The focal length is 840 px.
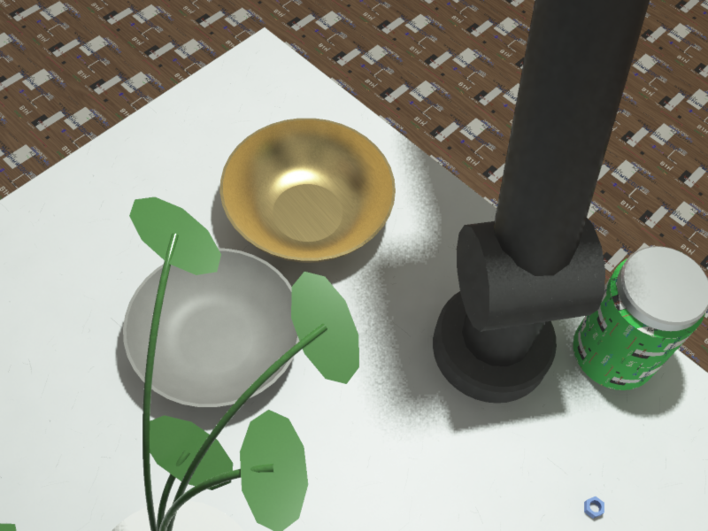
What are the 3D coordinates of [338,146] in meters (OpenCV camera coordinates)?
(-0.017, -0.130, 0.920)

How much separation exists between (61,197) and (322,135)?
0.289 meters

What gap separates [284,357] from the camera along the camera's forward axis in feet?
1.379

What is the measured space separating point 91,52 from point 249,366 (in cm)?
144.2

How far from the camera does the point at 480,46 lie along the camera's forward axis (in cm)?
209.5

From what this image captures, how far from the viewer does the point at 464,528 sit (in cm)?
74.9

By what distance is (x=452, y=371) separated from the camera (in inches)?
31.25

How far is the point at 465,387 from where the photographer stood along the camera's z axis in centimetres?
79.7

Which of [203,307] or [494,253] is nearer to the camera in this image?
[494,253]

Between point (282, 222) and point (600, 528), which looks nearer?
point (600, 528)

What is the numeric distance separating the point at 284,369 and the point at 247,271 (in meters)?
0.120

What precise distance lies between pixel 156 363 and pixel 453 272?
0.317m

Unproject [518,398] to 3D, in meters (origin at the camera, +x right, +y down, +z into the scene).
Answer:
(0.158, 0.128, 0.808)

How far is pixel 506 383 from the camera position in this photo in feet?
2.575

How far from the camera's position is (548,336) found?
81.2 centimetres

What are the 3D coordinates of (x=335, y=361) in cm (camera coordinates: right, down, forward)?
(-0.9, 4.8, 42.3)

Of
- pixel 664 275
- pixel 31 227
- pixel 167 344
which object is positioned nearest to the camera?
pixel 664 275

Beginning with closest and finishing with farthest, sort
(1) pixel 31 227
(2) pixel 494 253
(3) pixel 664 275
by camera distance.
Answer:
(2) pixel 494 253
(3) pixel 664 275
(1) pixel 31 227

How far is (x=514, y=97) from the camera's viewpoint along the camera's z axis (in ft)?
6.611

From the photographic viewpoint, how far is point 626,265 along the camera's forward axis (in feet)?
2.396

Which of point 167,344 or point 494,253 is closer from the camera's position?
point 494,253

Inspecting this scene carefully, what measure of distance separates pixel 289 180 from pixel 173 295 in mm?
188

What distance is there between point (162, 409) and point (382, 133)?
0.404 meters
